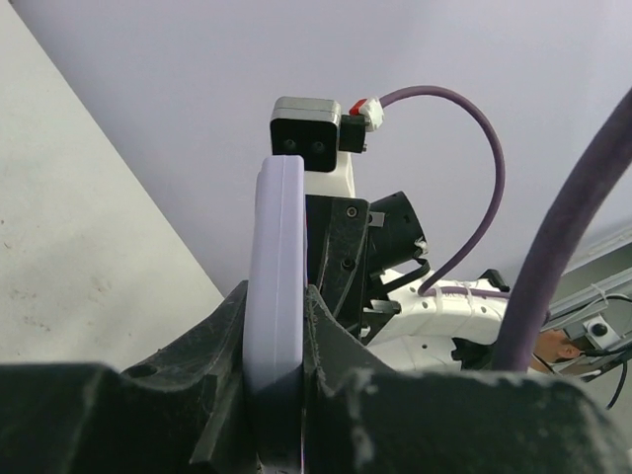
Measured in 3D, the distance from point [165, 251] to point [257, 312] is 65 centimetres.
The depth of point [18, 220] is 45 centimetres.
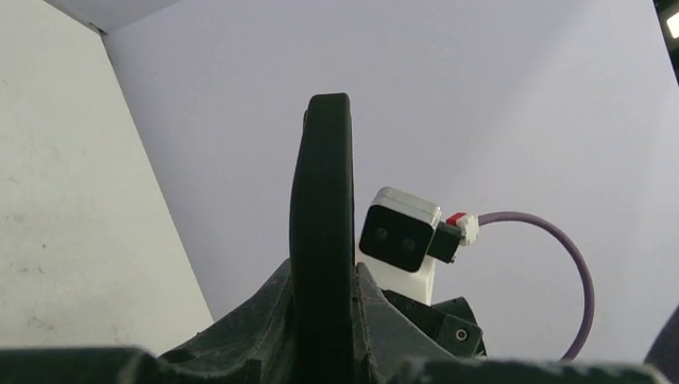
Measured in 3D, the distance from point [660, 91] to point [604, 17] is 17 centimetres.
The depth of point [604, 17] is 82 centimetres.
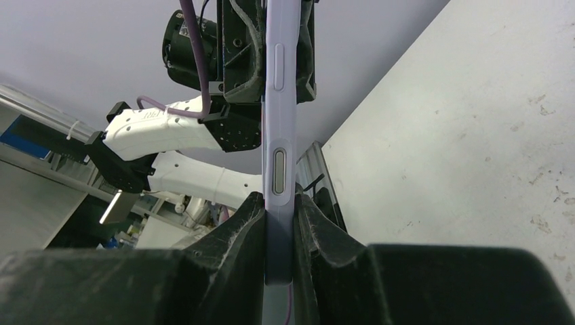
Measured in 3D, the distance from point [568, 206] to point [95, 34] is 83 centimetres.
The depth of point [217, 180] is 50 centimetres.
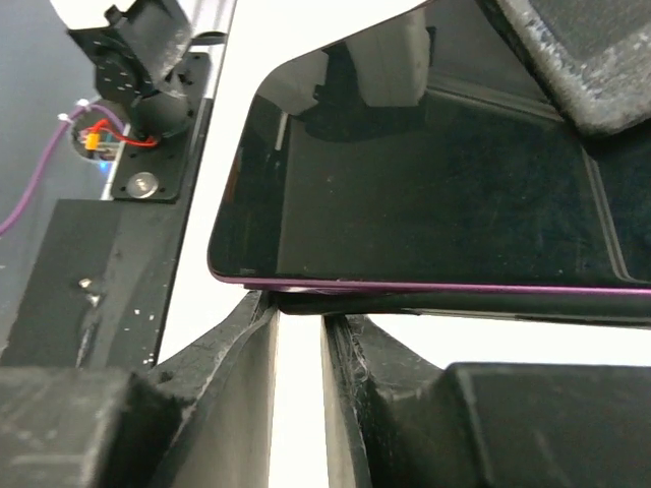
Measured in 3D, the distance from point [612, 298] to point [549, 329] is 34 centimetres.
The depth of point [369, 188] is 9 centimetres.
